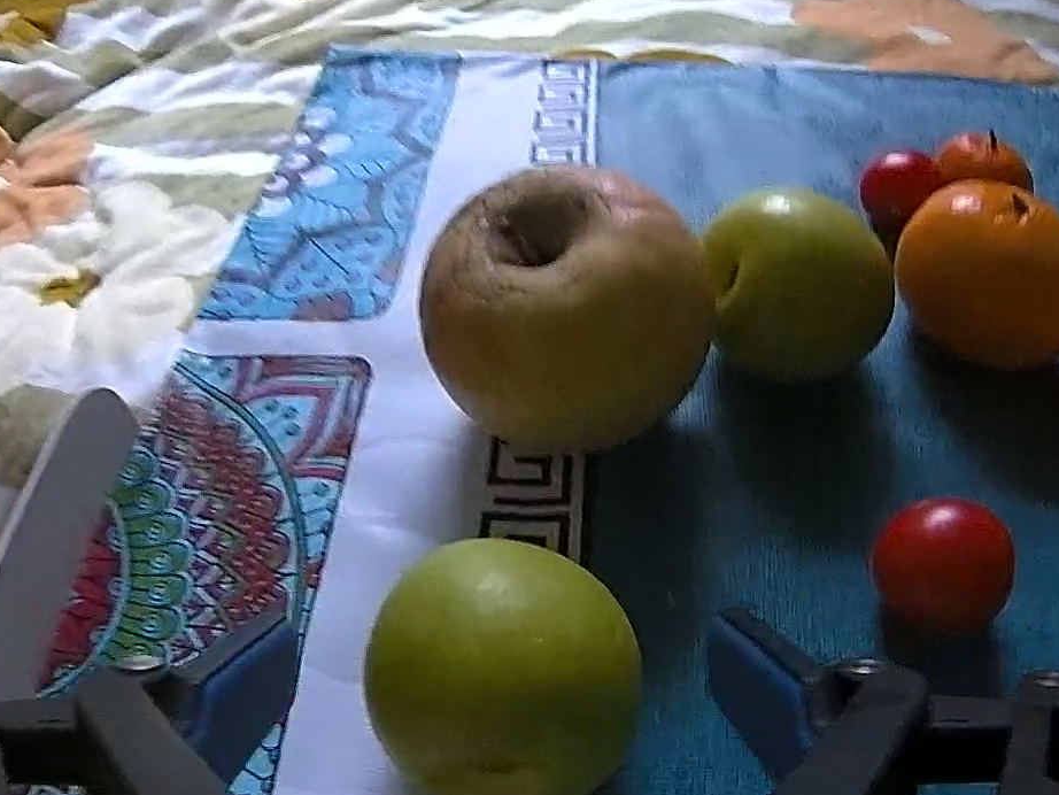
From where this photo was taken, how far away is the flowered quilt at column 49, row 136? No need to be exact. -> 813mm
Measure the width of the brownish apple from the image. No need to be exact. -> 70mm
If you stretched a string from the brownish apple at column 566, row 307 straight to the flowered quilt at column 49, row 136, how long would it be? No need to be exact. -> 868mm
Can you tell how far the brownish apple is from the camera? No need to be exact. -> 185mm
